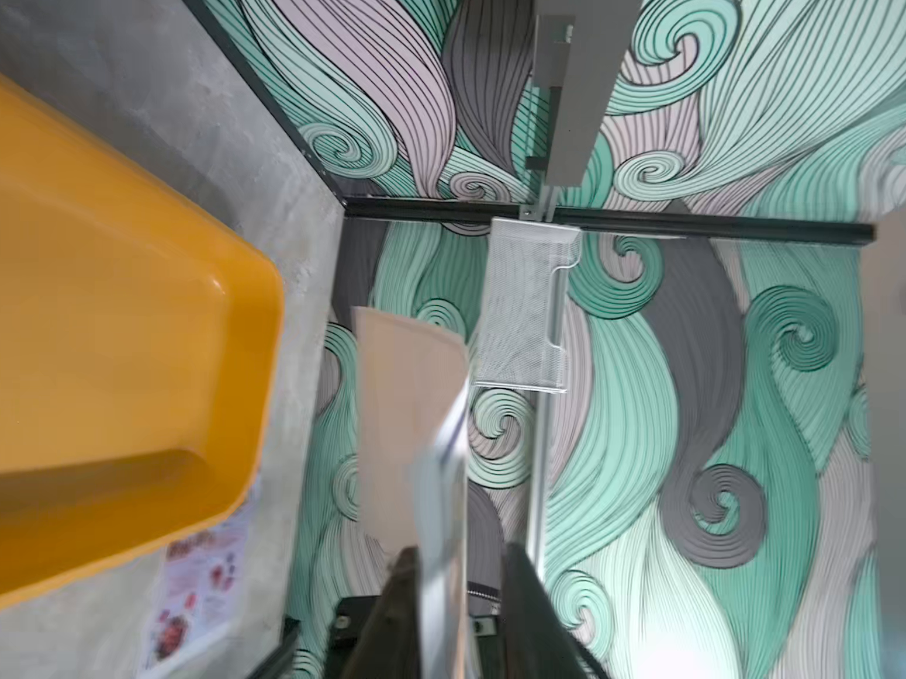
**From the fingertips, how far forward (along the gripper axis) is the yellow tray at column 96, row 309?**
Roughly 22.2 cm.

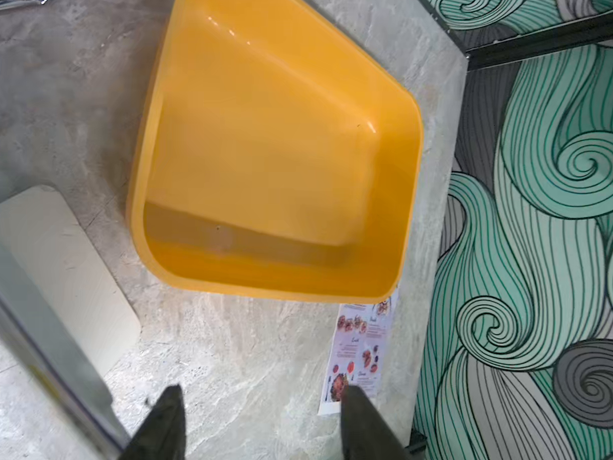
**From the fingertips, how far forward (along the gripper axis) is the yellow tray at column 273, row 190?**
Roughly 28.8 cm.

